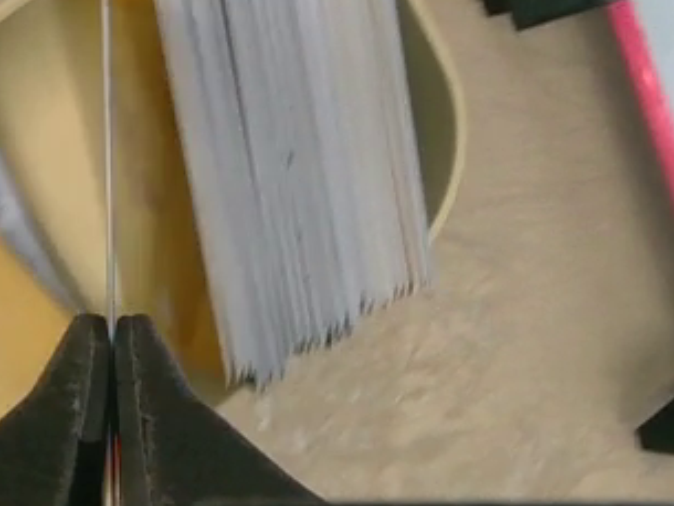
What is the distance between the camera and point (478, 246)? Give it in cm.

Maybe 30 centimetres.

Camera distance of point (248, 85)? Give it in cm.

That's 18 centimetres.

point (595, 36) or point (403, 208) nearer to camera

Point (403, 208) is nearer the lens.

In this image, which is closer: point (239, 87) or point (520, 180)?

The closer one is point (239, 87).

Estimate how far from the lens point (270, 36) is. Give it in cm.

18 centimetres from the camera.

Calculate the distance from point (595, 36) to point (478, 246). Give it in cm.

Looks like 7 centimetres.

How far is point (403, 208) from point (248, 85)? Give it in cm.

The distance is about 4 centimetres.

